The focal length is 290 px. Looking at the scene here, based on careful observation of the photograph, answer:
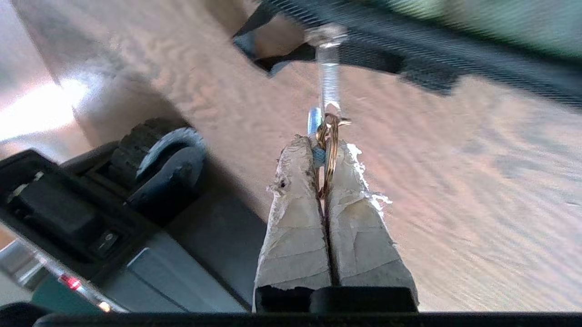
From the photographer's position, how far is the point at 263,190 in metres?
0.502

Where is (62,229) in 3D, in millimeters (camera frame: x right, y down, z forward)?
(-246, 69, 310)

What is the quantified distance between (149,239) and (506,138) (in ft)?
1.195

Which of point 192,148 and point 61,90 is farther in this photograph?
point 61,90

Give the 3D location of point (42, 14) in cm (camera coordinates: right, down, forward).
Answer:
(-41.5, -25.0, 48.2)

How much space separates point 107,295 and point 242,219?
0.665ft

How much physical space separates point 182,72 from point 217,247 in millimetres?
247

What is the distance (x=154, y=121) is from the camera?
0.432 metres

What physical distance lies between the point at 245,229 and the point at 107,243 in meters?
0.186

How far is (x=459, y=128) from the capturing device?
266 millimetres

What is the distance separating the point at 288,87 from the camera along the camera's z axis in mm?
331

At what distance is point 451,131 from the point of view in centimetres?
27.0

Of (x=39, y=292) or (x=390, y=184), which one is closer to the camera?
(x=390, y=184)

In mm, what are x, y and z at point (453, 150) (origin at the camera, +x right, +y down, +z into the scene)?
(156, -14, 282)

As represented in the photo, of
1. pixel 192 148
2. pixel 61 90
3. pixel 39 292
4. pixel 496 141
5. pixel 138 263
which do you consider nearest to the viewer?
pixel 496 141

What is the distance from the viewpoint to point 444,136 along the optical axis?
27.8 centimetres

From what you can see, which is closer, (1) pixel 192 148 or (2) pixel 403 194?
(2) pixel 403 194

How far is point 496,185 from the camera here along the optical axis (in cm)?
28.3

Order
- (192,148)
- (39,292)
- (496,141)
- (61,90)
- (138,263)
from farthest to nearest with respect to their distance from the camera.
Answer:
(39,292) → (61,90) → (192,148) → (138,263) → (496,141)

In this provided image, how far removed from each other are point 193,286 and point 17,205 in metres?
0.224

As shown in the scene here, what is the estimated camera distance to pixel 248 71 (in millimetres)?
345

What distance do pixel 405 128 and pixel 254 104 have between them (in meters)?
0.187

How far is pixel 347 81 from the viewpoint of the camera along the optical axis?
11.40 inches
